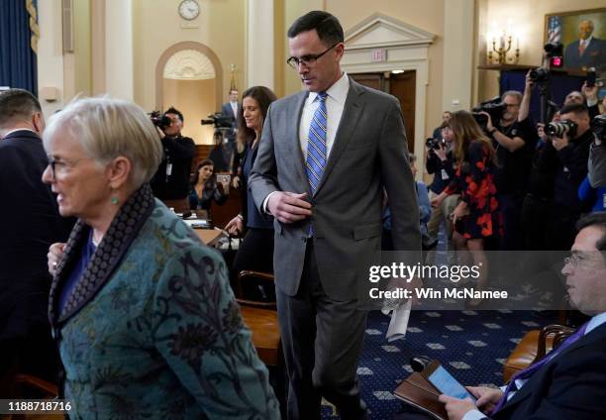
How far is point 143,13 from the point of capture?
1345cm

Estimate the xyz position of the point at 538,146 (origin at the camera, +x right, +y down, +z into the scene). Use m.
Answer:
(1.81, -0.49, 4.90)

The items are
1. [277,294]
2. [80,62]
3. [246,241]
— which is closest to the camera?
[277,294]

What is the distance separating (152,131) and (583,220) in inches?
50.3

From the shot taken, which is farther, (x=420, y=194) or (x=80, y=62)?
(x=80, y=62)

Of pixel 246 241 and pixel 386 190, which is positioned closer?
pixel 386 190

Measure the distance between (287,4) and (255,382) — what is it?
1088cm

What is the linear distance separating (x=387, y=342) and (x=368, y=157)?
2.15 m

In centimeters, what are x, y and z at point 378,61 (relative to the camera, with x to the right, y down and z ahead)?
(127, -249, 1073)

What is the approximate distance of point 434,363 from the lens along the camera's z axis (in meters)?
2.03

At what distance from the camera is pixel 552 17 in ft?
31.1

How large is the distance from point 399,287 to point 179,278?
123 cm

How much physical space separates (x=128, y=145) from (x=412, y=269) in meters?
1.28

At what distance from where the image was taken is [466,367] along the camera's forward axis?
142 inches

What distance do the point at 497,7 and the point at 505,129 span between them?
5170 millimetres

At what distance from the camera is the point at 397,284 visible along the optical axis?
2.18m

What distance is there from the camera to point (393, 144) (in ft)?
7.02

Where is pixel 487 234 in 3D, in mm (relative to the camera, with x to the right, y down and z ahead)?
(1386, 182, 4789)

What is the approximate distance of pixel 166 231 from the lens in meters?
1.12

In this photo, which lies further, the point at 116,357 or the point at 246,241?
the point at 246,241

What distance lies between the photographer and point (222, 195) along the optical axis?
4.57 metres

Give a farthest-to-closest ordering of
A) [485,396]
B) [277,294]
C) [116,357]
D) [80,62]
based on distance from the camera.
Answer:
[80,62] → [277,294] → [485,396] → [116,357]

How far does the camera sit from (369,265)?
7.08ft
